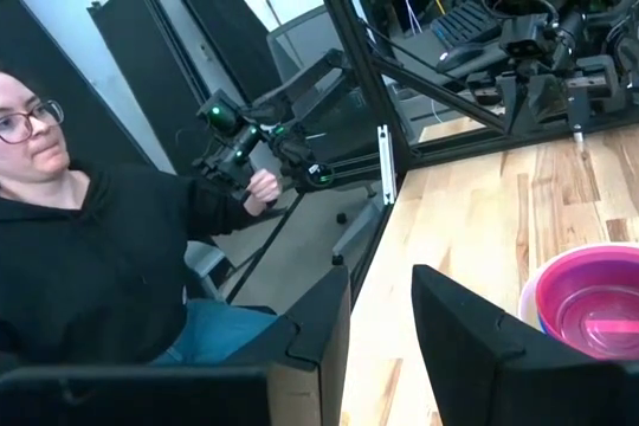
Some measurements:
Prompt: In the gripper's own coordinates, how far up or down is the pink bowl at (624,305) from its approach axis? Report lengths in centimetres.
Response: down: 14.2 cm

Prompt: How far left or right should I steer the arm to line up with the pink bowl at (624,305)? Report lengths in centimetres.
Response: right: 23.7 cm

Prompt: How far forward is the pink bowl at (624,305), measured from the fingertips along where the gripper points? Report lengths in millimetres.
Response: 199 mm

